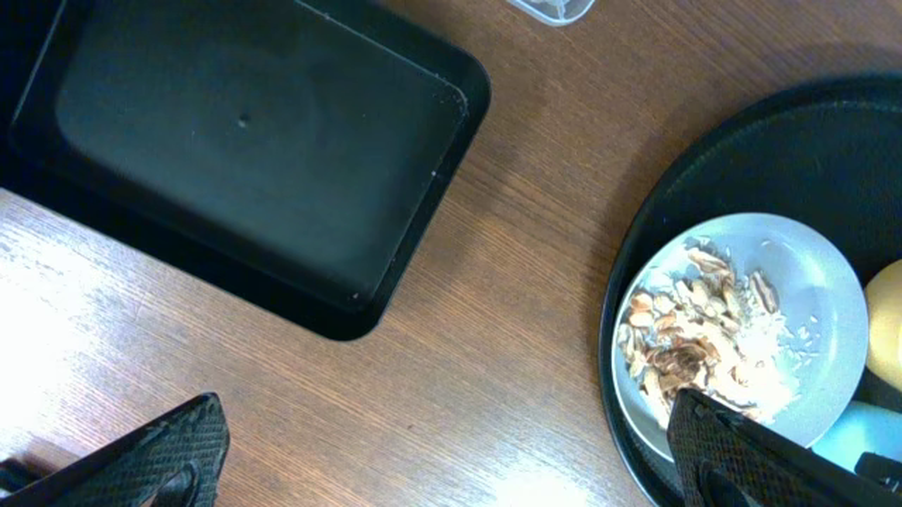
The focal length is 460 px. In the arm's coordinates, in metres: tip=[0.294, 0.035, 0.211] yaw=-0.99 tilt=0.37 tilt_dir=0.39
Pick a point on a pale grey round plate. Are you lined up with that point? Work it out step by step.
Pale grey round plate: pixel (768, 244)
Going straight down, the gripper lands at: (427, 273)
Error right in the picture ≈ 0.243 m
Error up in the picture ≈ 0.022 m
Picture right, in the arm's axes = (cos(yaw), sin(yaw)) = (cos(-0.99), sin(-0.99)) = (0.549, -0.836)
Picture up, in the arm's axes = (-sin(yaw), cos(yaw)) = (0.836, 0.549)
Move = error right × picture right + error up × picture up = 0.243 × (0.549, -0.836) + 0.022 × (0.836, 0.549) = (0.152, -0.191) m
New position = tip + move = (0.294, 0.035) + (0.152, -0.191) = (0.446, -0.156) m
Distance to move = √(0.152² + (-0.191)²) = 0.244 m
Lined up (within 0.02 m)? 0.244 ≥ 0.02, so no
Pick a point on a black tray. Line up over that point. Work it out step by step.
Black tray: pixel (243, 131)
Going straight down, the gripper lands at: (427, 273)
Error right in the picture ≈ -0.121 m
Error up in the picture ≈ 0.095 m
Picture right, in the arm's axes = (cos(yaw), sin(yaw)) = (cos(-0.99), sin(-0.99)) = (0.549, -0.836)
Picture up, in the arm's axes = (-sin(yaw), cos(yaw)) = (0.836, 0.549)
Move = error right × picture right + error up × picture up = -0.121 × (0.549, -0.836) + 0.095 × (0.836, 0.549) = (0.013, 0.153) m
New position = tip + move = (0.294, 0.035) + (0.013, 0.153) = (0.307, 0.188) m
Distance to move = √(0.013² + 0.153²) = 0.154 m
Lined up before moving (within 0.02 m)? 0.154 ≥ 0.02, so no
